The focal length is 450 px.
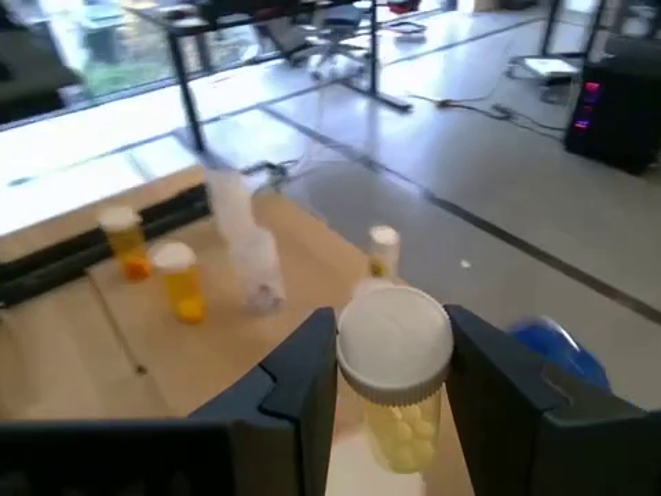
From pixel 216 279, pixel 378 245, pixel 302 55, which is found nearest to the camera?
pixel 378 245

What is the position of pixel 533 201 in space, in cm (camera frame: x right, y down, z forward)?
(101.8, -23.1, 218.5)

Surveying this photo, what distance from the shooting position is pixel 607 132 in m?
2.410

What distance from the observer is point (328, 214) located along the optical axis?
7.216 feet

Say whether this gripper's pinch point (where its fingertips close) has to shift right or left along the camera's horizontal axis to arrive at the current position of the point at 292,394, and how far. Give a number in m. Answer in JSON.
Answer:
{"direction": "left", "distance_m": 0.021}

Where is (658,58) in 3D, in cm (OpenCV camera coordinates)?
(172.2, -99.3, 223.8)

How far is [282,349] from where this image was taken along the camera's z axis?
0.268 ft

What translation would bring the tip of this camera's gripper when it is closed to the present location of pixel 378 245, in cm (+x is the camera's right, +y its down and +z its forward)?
(1.8, -2.0, 20.0)

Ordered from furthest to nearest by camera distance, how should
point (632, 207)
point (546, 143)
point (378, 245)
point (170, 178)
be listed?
1. point (546, 143)
2. point (632, 207)
3. point (170, 178)
4. point (378, 245)

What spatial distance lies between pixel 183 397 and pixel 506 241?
187.6cm

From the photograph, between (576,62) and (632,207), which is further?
(576,62)

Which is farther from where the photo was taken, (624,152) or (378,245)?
(624,152)

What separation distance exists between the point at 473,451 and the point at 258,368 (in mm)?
44

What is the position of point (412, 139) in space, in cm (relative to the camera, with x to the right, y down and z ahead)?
(51.3, -67.3, 275.8)

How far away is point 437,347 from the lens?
9.1 centimetres

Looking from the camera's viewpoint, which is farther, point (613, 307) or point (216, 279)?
point (613, 307)

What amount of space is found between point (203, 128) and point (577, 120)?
7.625 feet

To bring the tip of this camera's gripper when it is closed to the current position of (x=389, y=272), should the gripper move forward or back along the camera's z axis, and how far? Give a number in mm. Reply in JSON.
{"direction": "forward", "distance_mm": 219}

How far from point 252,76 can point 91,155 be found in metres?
1.522

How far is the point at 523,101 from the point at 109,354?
331.6 cm

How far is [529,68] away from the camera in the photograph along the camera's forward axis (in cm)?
335.5

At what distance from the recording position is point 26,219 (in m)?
2.269

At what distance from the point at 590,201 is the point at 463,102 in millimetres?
1342

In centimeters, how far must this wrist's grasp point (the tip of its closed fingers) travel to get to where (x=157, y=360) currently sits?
25.9

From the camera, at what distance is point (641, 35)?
2.331 metres

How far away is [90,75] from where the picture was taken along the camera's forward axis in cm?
334.4

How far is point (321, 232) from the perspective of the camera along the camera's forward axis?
426mm
